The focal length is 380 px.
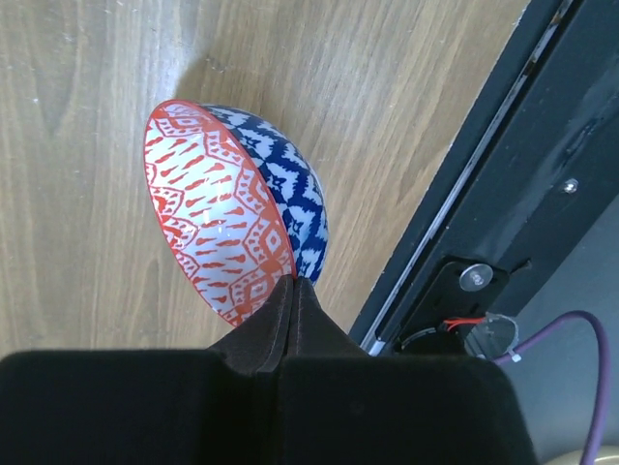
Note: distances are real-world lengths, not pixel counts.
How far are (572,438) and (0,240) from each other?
0.72 meters

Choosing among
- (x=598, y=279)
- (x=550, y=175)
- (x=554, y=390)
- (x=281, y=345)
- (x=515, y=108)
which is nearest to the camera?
(x=281, y=345)

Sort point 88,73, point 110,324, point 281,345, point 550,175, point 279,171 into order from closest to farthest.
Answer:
point 281,345
point 279,171
point 88,73
point 550,175
point 110,324

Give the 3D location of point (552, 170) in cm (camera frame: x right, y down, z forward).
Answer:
(18.1, -5.0, 28.2)

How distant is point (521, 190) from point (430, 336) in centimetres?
15.0

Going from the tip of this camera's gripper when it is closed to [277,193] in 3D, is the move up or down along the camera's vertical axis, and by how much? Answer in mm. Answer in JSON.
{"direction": "up", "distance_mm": 35}

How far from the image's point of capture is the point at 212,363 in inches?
1.50

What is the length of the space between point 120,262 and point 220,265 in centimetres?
11.0

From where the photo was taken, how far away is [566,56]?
0.24 metres

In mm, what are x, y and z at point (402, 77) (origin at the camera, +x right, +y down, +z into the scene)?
(56, -98, 232)

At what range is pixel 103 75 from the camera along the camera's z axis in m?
0.21

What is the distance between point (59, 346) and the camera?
319 mm

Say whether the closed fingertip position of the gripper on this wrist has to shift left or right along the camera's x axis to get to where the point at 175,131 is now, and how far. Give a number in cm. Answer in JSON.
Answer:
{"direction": "left", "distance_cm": 6.5}

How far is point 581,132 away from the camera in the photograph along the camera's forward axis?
26.7cm

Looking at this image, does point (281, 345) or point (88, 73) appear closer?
point (281, 345)

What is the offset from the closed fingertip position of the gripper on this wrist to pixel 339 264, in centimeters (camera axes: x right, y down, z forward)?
(2.9, 0.4, 15.9)

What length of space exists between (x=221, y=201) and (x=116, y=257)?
0.12 metres

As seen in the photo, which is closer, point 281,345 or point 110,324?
point 281,345

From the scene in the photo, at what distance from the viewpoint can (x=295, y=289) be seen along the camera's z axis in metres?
0.13

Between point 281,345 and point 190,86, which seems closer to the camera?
point 281,345

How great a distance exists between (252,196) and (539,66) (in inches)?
8.05

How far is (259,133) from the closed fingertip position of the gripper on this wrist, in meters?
0.06

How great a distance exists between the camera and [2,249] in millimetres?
263

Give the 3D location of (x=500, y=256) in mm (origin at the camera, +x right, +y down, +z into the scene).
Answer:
(162, 16, 323)

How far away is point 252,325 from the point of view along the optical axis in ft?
0.31

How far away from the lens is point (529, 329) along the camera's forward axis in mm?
384

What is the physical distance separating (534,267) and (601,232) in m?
0.06
